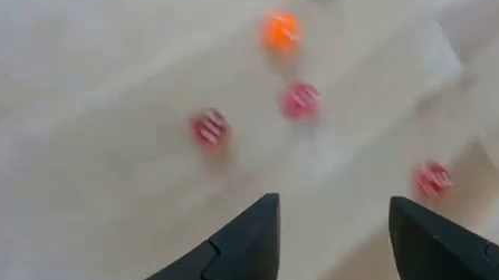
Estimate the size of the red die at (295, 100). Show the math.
Actual size ~ 2.0 cm
Edges: (282, 100), (318, 100)
Apparent size = 318 - 282 = 36 px
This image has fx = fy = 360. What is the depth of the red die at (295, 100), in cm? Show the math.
Distance from the camera = focal length * actual size / apparent size = 360 * 2.0 / 36 = 20.0 cm
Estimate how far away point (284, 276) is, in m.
0.188
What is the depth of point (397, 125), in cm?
21.7
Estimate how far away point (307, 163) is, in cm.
19.6
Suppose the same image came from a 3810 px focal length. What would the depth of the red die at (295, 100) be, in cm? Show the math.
Distance from the camera = focal length * actual size / apparent size = 3810 * 2.0 / 36 = 211.7 cm
